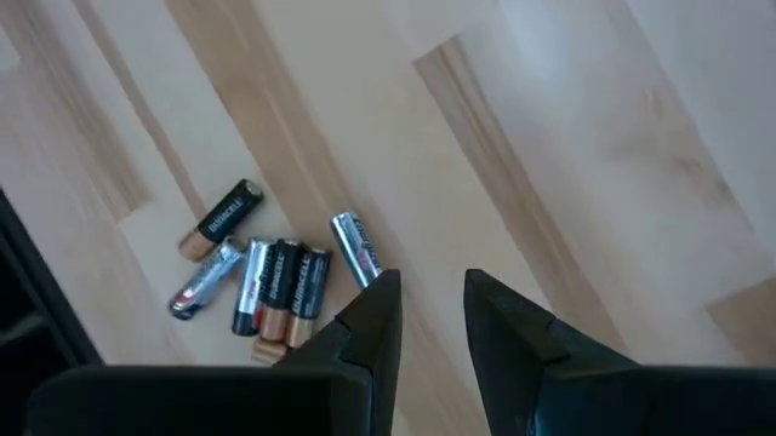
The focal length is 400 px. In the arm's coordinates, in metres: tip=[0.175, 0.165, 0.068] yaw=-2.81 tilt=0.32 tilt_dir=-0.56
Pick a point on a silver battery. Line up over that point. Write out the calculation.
Silver battery: pixel (348, 230)
Going straight down, the gripper lands at: (450, 245)
Gap right in the image ~ -0.045 m
Gap up in the image ~ 0.006 m
Image right, in the arm's axes = (cos(yaw), sin(yaw)) = (cos(-2.81), sin(-2.81)) = (-0.946, -0.326)
Image up, in the arm's axes = (-sin(yaw), cos(yaw)) = (0.326, -0.946)
Move = gap right * image right + gap up * image up = -0.045 * (-0.946, -0.326) + 0.006 * (0.326, -0.946) = (0.045, 0.009) m
New position = tip + move = (0.175, 0.165) + (0.045, 0.009) = (0.220, 0.174) m
Distance to move = sqrt(0.045**2 + 0.009**2) = 0.046 m
Lined up before the move (within 0.02 m)? 0.046 >= 0.02, so no
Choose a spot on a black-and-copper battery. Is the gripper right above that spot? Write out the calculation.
Black-and-copper battery: pixel (289, 248)
Going straight down, the gripper lands at: (450, 245)
Gap right in the image ~ -0.074 m
Gap up in the image ~ -0.002 m
Image right, in the arm's axes = (cos(yaw), sin(yaw)) = (cos(-2.81), sin(-2.81)) = (-0.946, -0.326)
Image up, in the arm's axes = (-sin(yaw), cos(yaw)) = (0.326, -0.946)
Move = gap right * image right + gap up * image up = -0.074 * (-0.946, -0.326) + (-0.002) * (0.326, -0.946) = (0.069, 0.026) m
New position = tip + move = (0.175, 0.165) + (0.069, 0.026) = (0.244, 0.191) m
Distance to move = sqrt(0.069**2 + 0.026**2) = 0.074 m
Lined up (within 0.02 m)? 0.074 >= 0.02, so no
